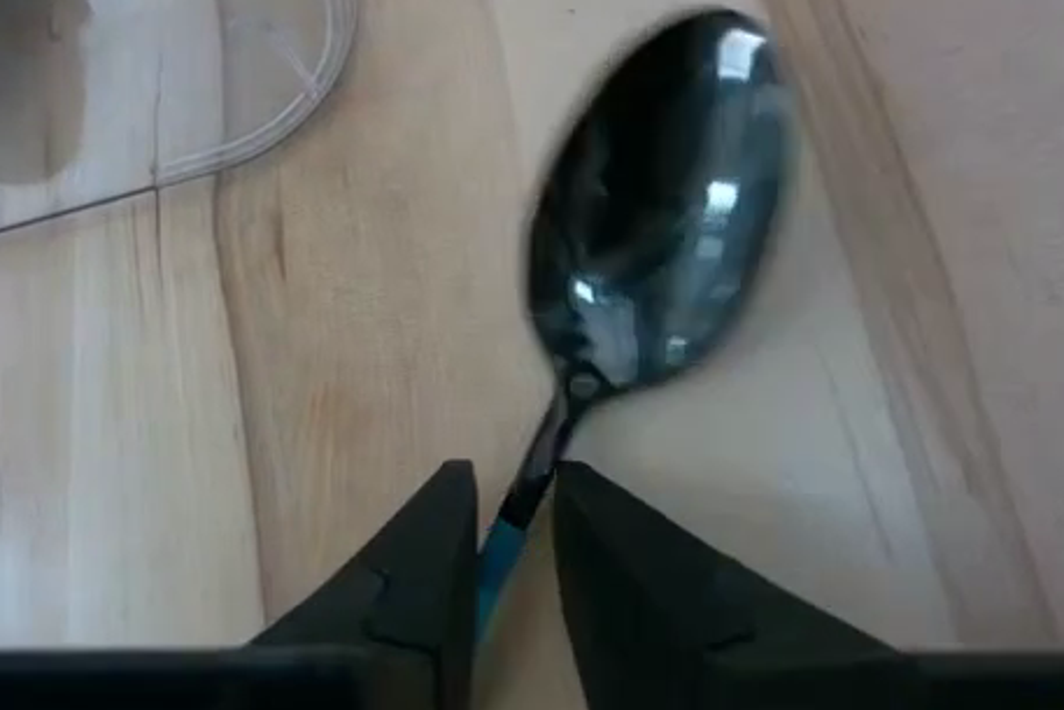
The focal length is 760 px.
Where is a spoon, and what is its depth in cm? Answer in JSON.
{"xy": [657, 206], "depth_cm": 9.9}
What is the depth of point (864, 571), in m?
0.092
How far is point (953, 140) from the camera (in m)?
0.103
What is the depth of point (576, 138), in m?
0.110
